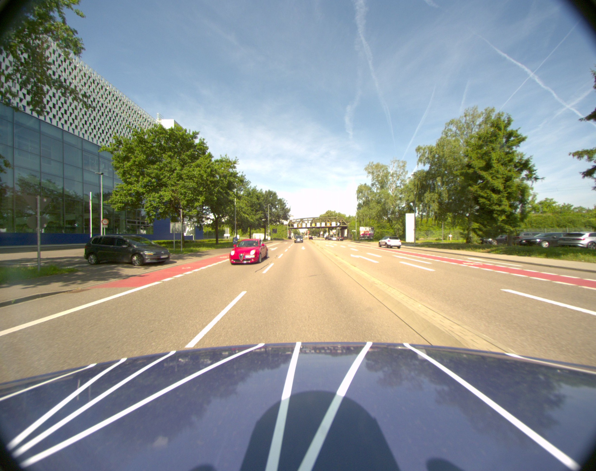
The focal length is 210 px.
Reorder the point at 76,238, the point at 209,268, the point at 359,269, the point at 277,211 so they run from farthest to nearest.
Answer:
1. the point at 277,211
2. the point at 76,238
3. the point at 209,268
4. the point at 359,269

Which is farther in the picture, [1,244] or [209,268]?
[1,244]

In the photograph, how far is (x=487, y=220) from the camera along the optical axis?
1868 cm

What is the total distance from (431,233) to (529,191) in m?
32.7

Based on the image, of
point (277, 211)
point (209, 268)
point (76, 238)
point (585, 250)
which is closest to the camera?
point (209, 268)

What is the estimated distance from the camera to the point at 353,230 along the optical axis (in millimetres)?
61219

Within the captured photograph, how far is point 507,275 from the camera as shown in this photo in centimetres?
897

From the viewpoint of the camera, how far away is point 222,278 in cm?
861

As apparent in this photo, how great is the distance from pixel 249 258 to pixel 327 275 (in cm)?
480

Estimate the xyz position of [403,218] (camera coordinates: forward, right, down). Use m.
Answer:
(45.48, 22.76, -4.17)

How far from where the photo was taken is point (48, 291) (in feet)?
22.1

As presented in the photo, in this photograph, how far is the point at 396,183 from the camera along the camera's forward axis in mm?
49117

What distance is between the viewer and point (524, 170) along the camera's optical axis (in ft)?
56.3

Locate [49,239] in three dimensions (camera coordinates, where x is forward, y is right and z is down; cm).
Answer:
(2873, -3425, 28)

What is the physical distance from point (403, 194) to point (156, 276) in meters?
43.7

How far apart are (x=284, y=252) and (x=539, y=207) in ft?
354

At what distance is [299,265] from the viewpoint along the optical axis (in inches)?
453

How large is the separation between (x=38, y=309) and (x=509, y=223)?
27.0 meters

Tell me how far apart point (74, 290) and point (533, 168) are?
29352 millimetres

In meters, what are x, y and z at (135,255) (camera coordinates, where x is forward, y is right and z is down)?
(11.04, -8.64, 0.93)

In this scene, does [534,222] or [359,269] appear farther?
[534,222]

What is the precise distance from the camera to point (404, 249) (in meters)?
25.0

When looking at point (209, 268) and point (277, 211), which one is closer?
point (209, 268)
